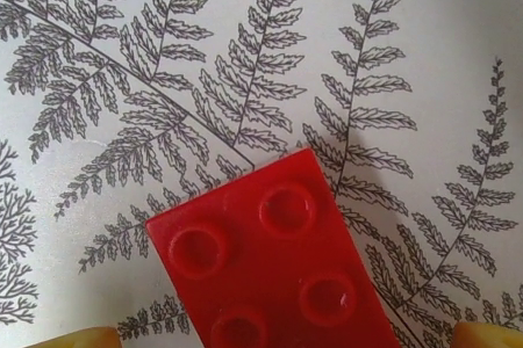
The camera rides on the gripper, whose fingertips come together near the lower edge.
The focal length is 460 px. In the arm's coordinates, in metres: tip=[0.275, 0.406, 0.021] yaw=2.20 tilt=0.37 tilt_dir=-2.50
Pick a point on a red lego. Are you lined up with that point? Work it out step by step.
Red lego: at (295, 302)
Spot straight below the gripper: (286, 346)
Offset right in the picture ≈ 0.002 m
Offset up in the picture ≈ 0.015 m
Picture right, in the arm's axes = (cos(yaw), sin(yaw)) = (cos(2.20), sin(2.20)) = (-0.589, 0.808)
Picture up, in the arm's axes = (-sin(yaw), cos(yaw)) = (-0.808, -0.589)
Move = offset right × picture right + offset up × picture up = 0.002 × (-0.589, 0.808) + 0.015 × (-0.808, -0.589) = (-0.013, -0.007) m
Target = tip + move = (0.275, 0.406) + (-0.013, -0.007) = (0.262, 0.399) m
Length of the move = √((-0.013)² + (-0.007)²) = 0.015 m
Lined up (within 0.02 m)? 0.015 < 0.02, so yes
